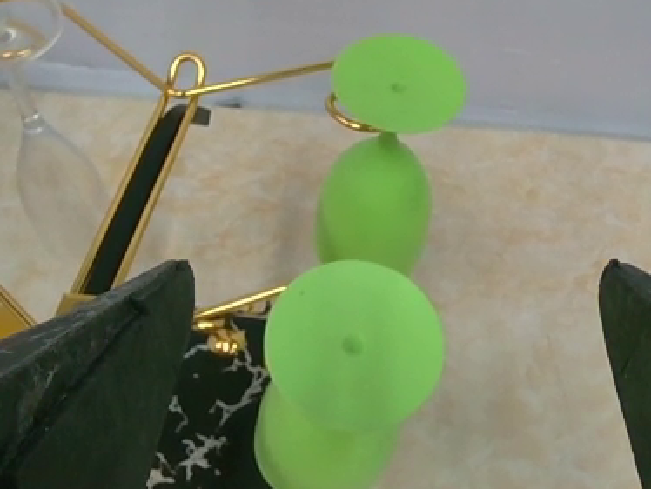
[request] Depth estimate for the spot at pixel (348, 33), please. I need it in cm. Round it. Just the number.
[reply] 66
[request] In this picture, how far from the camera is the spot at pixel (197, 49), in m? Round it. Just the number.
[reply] 0.71
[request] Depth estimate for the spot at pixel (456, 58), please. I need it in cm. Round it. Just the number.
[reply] 67
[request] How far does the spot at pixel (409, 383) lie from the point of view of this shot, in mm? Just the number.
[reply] 280
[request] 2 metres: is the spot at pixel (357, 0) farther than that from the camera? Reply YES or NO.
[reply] NO
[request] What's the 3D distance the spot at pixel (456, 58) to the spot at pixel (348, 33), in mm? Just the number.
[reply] 111
